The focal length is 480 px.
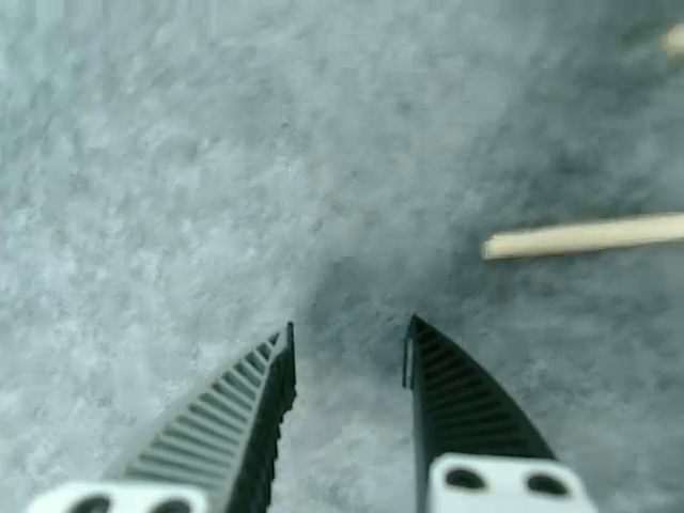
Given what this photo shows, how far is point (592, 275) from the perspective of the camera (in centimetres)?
15.2

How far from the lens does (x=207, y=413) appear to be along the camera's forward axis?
9.2cm

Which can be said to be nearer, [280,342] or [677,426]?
[280,342]

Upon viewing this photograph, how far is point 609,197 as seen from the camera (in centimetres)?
14.9

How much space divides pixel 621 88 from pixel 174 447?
150 mm

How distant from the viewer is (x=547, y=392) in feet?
0.531

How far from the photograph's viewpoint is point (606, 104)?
0.471 ft

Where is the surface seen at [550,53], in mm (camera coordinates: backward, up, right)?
(-143, 57, 64)

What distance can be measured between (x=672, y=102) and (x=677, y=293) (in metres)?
0.057

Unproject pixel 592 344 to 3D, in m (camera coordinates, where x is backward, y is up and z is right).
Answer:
(-0.157, -0.030, 0.084)

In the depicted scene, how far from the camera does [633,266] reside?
0.150 meters

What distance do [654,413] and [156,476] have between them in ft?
0.513

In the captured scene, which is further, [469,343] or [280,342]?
[469,343]

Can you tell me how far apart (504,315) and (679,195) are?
6.2cm

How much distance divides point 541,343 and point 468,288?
1.16 inches

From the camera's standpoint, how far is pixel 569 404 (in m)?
0.162

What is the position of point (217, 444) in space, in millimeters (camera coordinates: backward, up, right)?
(-85, -34, -20)

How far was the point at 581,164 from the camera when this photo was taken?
14.8cm

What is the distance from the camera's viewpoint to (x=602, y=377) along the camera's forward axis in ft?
0.520

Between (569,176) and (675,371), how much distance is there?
0.235ft
